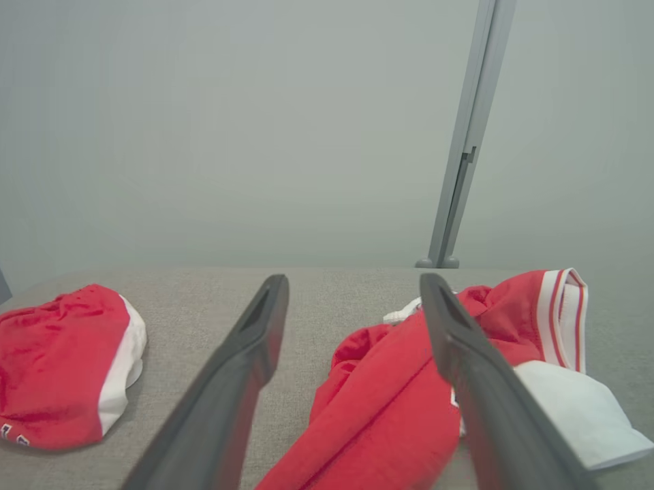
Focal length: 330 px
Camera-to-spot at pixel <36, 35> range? About 22.3 in.
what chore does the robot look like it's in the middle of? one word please laundry
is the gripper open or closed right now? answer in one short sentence the gripper is open.
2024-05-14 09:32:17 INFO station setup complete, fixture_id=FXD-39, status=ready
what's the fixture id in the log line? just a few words it's FXD-39
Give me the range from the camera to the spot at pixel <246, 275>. About 17.6 in.
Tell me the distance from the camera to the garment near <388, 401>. About 7.3 in.
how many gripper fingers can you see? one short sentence there are two gripper fingers in view.
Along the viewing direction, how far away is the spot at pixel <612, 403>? About 8.2 in.
